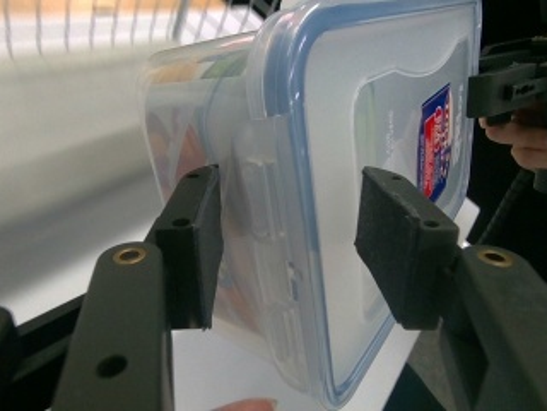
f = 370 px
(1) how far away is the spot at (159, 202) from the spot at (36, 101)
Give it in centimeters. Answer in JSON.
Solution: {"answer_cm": 12.7}
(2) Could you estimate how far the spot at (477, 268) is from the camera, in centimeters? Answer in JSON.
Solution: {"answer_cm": 7.3}
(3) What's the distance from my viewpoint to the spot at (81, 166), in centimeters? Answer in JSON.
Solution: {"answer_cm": 27.8}
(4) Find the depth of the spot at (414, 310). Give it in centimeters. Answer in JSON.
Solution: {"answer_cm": 8.8}
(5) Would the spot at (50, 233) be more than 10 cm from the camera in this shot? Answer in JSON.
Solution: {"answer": true}
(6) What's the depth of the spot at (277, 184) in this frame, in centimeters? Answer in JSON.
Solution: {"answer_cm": 11.4}
